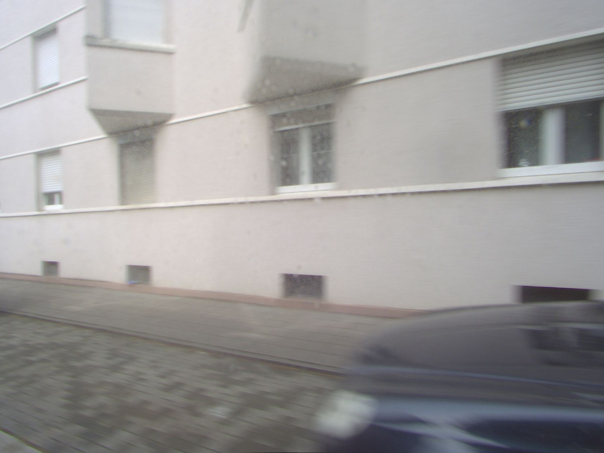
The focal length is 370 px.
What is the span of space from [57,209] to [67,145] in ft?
5.22

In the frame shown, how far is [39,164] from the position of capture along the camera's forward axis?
9787mm

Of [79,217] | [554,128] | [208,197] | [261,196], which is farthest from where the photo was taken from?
[79,217]

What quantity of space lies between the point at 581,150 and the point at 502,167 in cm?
100

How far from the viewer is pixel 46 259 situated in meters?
9.51

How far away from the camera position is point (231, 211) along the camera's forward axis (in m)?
6.76

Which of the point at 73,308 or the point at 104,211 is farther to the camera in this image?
the point at 104,211

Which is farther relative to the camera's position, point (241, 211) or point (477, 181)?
point (241, 211)

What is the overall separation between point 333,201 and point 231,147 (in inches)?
87.1

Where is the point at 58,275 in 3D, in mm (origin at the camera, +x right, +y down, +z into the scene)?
(-6499, 1251, 9604)

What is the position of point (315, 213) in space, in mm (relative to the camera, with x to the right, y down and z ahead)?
(202, -210, 6005)

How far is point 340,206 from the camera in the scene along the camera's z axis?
19.1 feet

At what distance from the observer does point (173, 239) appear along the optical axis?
292 inches

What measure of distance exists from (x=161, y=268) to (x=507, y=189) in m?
6.33

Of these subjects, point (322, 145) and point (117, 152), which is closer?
point (322, 145)

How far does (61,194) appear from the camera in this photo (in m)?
9.71

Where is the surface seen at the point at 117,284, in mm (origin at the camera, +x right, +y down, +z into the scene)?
(-4150, 1255, 8142)

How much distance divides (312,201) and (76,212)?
21.1 feet

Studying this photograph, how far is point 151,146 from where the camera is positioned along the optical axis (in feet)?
25.9

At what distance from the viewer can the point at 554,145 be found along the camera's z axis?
4759 millimetres

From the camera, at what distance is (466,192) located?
16.5ft

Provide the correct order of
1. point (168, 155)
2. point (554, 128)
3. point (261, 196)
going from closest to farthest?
point (554, 128)
point (261, 196)
point (168, 155)

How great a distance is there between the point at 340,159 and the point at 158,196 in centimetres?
402
